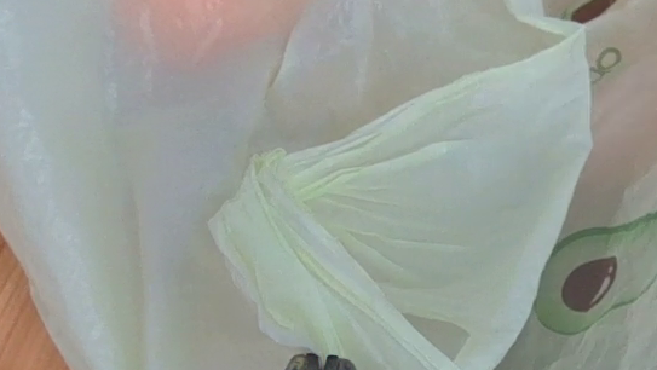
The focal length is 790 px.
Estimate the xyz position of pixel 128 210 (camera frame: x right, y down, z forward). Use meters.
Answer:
(-0.068, 0.009, 0.269)

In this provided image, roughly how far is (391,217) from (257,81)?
10.2cm

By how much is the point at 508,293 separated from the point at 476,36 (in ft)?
0.366

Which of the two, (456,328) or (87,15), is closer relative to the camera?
(456,328)

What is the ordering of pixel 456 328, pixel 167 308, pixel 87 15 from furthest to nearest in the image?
pixel 87 15, pixel 167 308, pixel 456 328

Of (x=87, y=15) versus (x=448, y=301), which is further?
(x=87, y=15)

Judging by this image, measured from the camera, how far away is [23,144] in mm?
260

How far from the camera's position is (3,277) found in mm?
304

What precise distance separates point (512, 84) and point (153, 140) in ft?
0.418

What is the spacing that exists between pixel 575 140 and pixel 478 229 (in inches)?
1.52

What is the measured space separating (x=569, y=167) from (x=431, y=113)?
4.0 centimetres

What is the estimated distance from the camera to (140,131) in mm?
280

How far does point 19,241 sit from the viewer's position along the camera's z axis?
0.856 feet

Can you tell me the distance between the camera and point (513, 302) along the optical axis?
19.3cm

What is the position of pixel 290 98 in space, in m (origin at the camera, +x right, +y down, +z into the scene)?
(-0.013, -0.030, 0.282)

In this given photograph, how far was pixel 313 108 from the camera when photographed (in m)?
0.281

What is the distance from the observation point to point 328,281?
0.160 meters

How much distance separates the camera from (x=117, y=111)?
281 millimetres

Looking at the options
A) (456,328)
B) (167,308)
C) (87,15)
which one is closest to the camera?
(456,328)

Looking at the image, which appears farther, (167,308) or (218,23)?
(218,23)

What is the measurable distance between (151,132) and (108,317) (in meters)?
0.068

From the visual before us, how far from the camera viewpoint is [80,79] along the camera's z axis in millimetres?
277

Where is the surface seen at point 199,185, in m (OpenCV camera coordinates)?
(-0.044, 0.001, 0.271)
